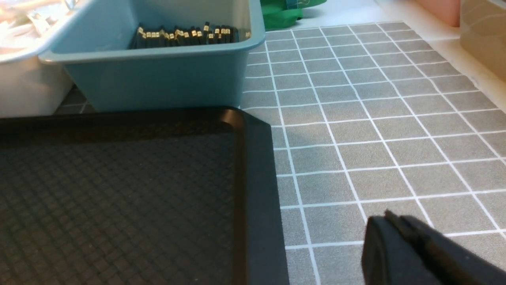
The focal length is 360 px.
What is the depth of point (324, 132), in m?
0.39
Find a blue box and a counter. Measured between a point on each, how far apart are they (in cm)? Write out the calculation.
Blue box: at (158, 78), depth ≈ 37.9 cm
Counter: at (376, 118), depth ≈ 40.9 cm
Offset in the image plane ≈ 24.2 cm
Depth offset = 40.9 - 37.9 = 3.0 cm
Total distance = √(offset in the image plane² + depth offset²) = √(24.2² + 3.0²) = 24.4 cm
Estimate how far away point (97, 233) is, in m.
0.29
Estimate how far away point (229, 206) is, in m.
0.31
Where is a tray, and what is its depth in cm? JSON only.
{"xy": [118, 198], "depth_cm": 32.4}
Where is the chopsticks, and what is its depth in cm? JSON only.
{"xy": [186, 35], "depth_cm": 57.8}
